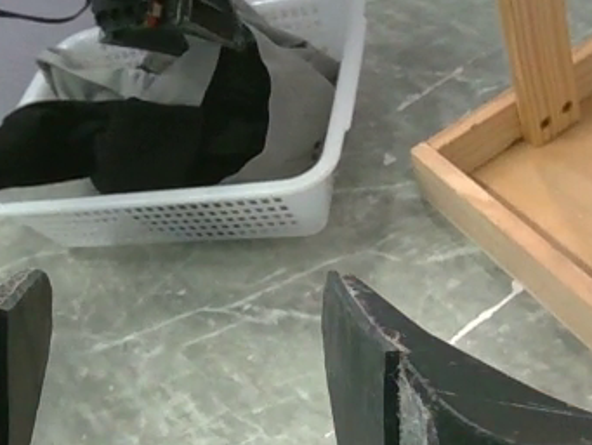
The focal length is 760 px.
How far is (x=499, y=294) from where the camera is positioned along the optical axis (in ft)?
1.891

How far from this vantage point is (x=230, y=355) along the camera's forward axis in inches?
23.88

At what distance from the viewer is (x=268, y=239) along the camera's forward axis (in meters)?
0.675

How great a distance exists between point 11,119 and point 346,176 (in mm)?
314

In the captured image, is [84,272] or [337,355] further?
[84,272]

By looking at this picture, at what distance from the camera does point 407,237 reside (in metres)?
0.633

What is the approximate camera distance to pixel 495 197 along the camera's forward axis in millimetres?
626

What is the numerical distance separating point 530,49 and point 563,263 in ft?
0.545

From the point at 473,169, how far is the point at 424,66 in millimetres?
163

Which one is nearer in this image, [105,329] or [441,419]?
[441,419]

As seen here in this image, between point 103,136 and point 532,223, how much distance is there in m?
0.365

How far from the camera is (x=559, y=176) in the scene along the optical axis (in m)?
0.624

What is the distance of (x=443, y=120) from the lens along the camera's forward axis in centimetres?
70.9

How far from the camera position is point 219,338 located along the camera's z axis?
24.36 inches

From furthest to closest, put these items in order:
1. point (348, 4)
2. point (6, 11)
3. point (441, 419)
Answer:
point (6, 11), point (348, 4), point (441, 419)

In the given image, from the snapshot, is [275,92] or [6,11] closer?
[275,92]

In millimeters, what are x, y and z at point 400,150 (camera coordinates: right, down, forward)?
(93, -67, 702)

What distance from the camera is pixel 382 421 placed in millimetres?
95

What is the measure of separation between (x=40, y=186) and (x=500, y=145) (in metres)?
0.420

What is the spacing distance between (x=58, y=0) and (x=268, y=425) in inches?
20.58

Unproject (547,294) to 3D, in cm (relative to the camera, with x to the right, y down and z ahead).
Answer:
(17.3, 4.9, 54.6)

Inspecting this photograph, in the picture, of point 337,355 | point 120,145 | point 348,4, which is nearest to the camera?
point 337,355

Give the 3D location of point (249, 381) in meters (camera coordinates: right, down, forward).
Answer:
(-0.038, 0.122, 0.586)
